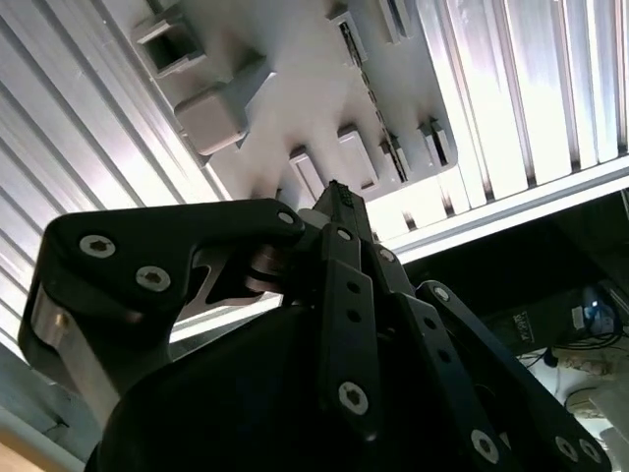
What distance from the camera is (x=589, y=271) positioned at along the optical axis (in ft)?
3.503

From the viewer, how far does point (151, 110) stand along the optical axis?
340mm

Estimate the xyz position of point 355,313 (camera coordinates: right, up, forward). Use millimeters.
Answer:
(10, -19, 90)

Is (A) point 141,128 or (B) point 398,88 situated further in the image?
(A) point 141,128

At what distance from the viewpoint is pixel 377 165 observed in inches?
13.88

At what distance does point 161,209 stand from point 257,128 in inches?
10.22

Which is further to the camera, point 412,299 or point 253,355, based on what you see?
point 412,299

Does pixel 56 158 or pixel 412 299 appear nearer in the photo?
pixel 412 299

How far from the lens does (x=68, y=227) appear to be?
77 mm

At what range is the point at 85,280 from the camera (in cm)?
7.0

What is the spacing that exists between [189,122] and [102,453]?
172 mm

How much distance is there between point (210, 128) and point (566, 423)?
184 millimetres

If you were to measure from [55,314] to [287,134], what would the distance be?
0.285 metres

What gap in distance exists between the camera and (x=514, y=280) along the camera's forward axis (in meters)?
1.139

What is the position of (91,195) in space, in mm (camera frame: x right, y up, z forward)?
(-221, 37, 385)

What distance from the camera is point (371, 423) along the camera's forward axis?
0.211 ft

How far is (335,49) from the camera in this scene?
30.4cm
